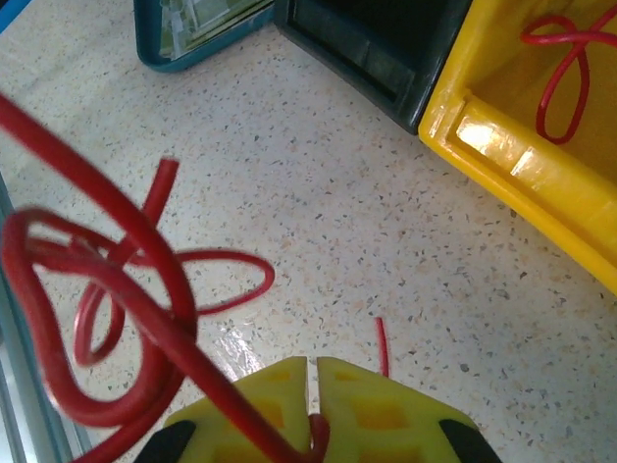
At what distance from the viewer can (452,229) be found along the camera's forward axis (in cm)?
18.5

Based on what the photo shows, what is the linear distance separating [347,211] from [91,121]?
24.6 centimetres

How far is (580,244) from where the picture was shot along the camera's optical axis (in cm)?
13.5

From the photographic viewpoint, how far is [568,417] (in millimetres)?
147

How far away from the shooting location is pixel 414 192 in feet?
0.649

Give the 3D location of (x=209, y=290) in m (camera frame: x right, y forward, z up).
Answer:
(-0.058, 0.227, -0.035)

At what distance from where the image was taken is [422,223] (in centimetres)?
19.2

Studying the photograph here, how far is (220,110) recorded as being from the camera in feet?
0.878

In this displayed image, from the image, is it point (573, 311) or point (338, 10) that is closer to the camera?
point (573, 311)

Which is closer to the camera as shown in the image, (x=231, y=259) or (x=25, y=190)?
(x=231, y=259)

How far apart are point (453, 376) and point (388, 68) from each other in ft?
0.466

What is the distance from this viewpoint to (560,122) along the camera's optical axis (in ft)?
0.580

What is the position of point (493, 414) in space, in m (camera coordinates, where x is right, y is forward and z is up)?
(0.077, 0.157, -0.076)

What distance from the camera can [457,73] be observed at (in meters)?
0.147

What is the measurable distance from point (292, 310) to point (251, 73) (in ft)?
0.550

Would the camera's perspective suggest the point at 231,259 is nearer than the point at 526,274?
No

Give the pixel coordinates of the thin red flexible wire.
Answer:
(92, 191)

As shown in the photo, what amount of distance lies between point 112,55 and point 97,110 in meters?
0.057
